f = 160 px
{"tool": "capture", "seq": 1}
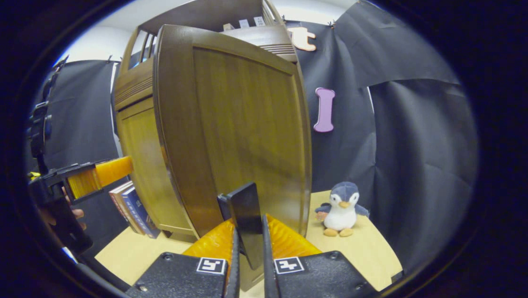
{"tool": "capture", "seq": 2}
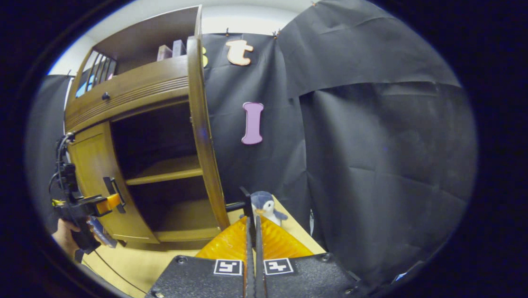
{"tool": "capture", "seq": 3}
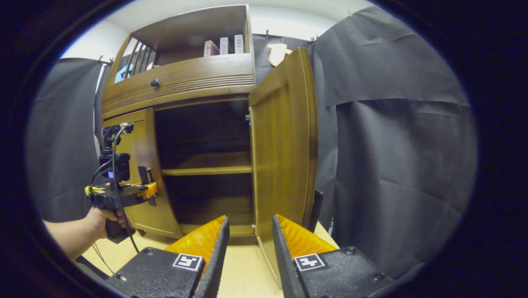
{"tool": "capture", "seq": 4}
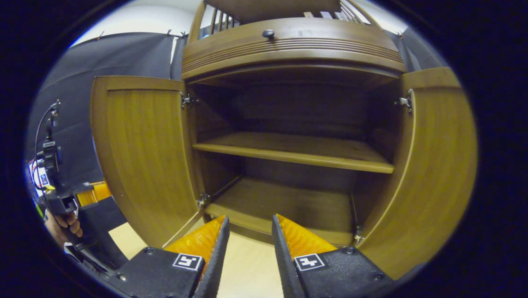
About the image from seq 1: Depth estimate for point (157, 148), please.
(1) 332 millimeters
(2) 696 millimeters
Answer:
(1)
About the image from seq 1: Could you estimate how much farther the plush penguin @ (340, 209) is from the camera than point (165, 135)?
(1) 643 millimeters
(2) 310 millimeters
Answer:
(2)
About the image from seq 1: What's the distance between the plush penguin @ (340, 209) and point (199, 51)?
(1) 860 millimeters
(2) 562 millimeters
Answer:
(2)
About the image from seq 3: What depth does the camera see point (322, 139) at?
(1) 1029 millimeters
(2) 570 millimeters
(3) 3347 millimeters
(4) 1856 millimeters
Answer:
(1)
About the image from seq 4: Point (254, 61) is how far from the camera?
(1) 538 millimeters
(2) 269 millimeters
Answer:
(2)
